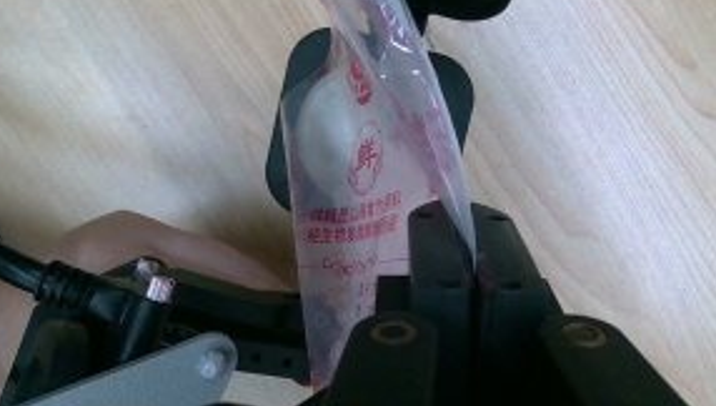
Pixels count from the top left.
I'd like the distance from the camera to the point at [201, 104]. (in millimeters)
about 297 mm
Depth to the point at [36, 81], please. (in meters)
about 0.301 m
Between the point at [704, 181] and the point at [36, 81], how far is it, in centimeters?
about 36.3 cm
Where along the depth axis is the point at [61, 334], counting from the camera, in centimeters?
about 14.0 cm
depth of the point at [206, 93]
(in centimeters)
about 29.7 cm
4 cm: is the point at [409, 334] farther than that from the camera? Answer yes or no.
yes
